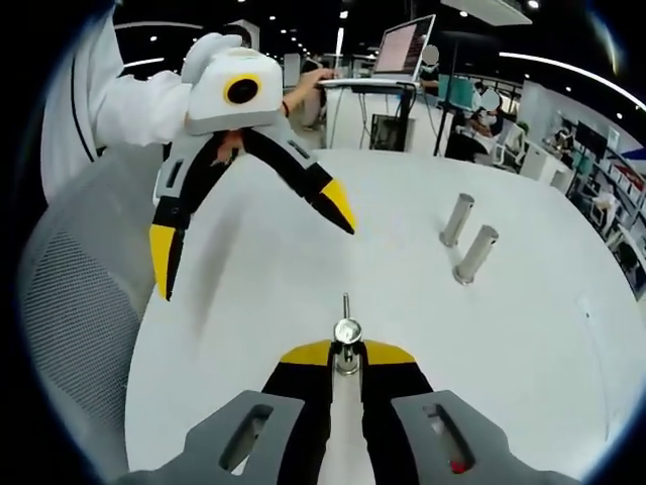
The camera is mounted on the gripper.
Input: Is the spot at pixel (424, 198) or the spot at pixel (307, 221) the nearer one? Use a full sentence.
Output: The nearer to the camera, of the spot at pixel (424, 198) and the spot at pixel (307, 221), is the spot at pixel (307, 221).
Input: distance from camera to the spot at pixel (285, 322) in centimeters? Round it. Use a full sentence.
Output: Judging by eye, the spot at pixel (285, 322) is 16cm from the camera.
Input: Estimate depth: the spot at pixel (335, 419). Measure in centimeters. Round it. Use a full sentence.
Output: The spot at pixel (335, 419) appears at a camera distance of 11cm.
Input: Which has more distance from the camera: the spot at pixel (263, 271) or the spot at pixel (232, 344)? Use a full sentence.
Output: For the spot at pixel (232, 344) versus the spot at pixel (263, 271), the deeper object is the spot at pixel (263, 271).
